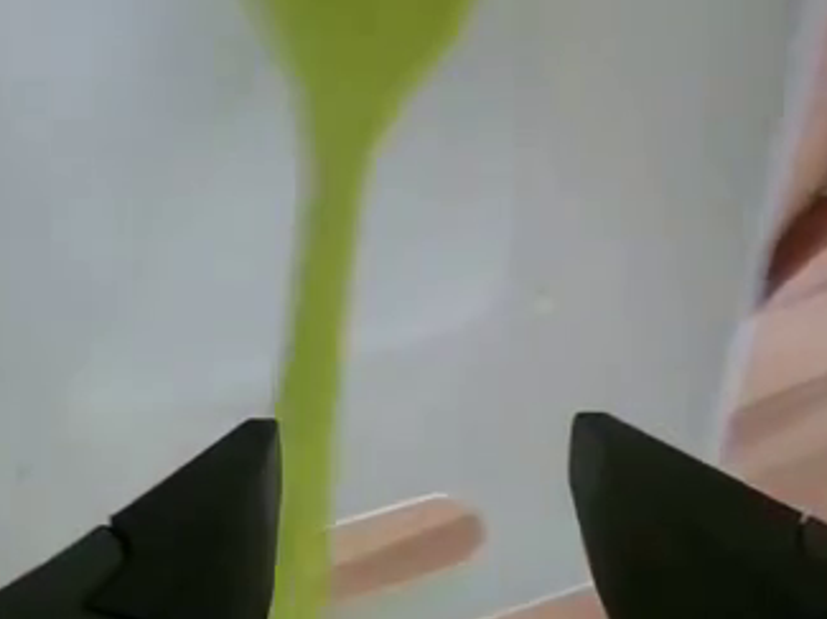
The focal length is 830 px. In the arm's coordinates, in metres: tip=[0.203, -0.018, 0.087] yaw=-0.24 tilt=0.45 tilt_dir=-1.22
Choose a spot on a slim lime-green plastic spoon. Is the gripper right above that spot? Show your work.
Slim lime-green plastic spoon: at (334, 189)
Going straight down, the gripper lands at: (277, 110)
Error right in the image ≈ 0.013 m
Error up in the image ≈ -0.023 m
Image right, in the arm's axes = (cos(yaw), sin(yaw)) = (cos(-0.24), sin(-0.24)) = (0.971, -0.238)
Image up, in the arm's axes = (-sin(yaw), cos(yaw)) = (0.238, 0.971)
Move = error right × image right + error up × image up = 0.013 × (0.971, -0.238) + (-0.023) × (0.238, 0.971) = (0.007, -0.025) m
New position = tip + move = (0.203, -0.018) + (0.007, -0.025) = (0.210, -0.043) m
Length of the move = √(0.007² + (-0.025)²) = 0.026 m
Lined up (within 0.02 m)? 0.026 ≥ 0.02, so no
